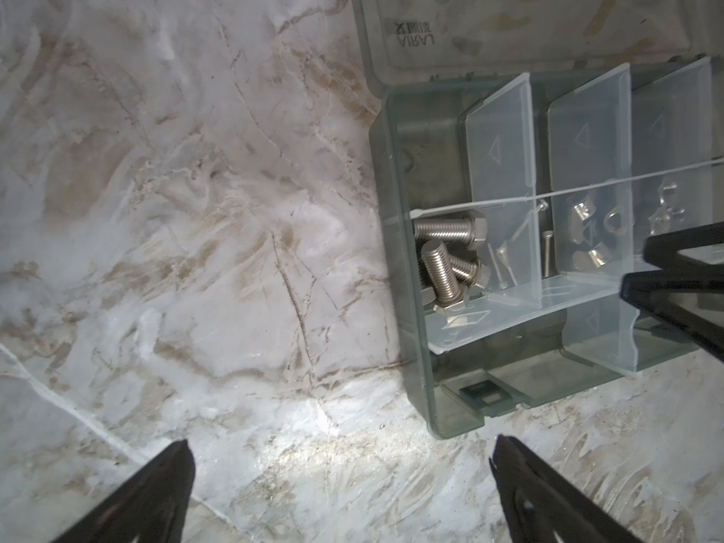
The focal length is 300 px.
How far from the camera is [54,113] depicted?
0.167m

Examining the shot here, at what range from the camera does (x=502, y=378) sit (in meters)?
0.248

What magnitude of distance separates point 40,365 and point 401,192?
233mm

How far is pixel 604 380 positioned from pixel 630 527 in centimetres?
21.2

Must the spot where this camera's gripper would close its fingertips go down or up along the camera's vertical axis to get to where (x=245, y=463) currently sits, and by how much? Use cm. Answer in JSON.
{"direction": "down", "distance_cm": 7.0}

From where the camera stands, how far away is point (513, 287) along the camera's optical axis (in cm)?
21.0

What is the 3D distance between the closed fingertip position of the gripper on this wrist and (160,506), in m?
0.049

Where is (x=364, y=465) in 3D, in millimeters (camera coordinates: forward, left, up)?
(229, -1, -139)

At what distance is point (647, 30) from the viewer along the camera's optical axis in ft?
0.927

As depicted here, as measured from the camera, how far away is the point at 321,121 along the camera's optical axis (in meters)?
0.209

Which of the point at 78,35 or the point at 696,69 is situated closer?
the point at 78,35

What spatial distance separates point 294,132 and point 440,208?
111 mm

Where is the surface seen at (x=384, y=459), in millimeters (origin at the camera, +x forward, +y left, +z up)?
(233, -17, -136)

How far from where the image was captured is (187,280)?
0.189 metres

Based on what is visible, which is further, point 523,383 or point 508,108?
point 523,383

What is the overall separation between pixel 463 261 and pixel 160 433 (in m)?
0.231

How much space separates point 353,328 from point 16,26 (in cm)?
25.2

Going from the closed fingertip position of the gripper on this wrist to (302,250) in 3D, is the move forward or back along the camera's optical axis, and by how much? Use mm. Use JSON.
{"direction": "forward", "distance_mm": 117}

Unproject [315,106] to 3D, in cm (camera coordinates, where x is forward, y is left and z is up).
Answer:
(20.8, 3.2, 10.3)

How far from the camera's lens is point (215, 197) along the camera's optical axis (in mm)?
192

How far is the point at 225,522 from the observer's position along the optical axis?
7.94 inches

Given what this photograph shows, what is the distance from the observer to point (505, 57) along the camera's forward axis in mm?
246

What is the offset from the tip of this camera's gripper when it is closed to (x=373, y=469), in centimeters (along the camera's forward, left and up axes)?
(13.9, -1.4, -8.8)

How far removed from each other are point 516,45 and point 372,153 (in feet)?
0.478

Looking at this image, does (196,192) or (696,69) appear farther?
(696,69)
